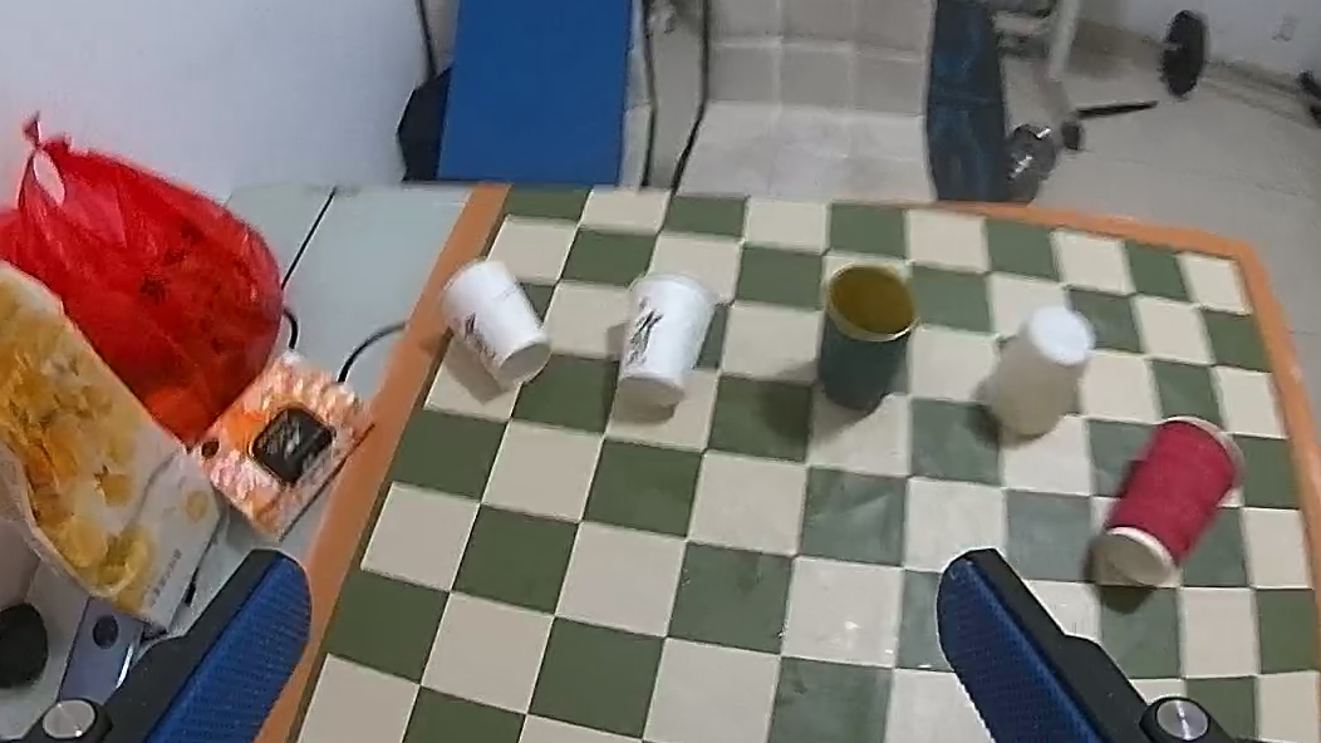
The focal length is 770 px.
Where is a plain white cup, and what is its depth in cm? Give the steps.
Location: (485, 308)
Edges: (462, 270), (527, 378)
Size in pixels = √((527 − 462)² + (378 − 270)²) = 126 px
Actual size ≈ 10.4 cm
Depth = focal length × actual size ÷ size in pixels = 770 × 10.4 ÷ 126 = 63.6 cm
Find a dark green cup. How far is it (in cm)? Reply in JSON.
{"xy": [868, 301], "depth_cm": 56.0}
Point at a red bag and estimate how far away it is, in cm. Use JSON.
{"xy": [163, 279], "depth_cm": 57.0}
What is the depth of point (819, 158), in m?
1.241
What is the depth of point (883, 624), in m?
0.490
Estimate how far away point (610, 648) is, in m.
0.502
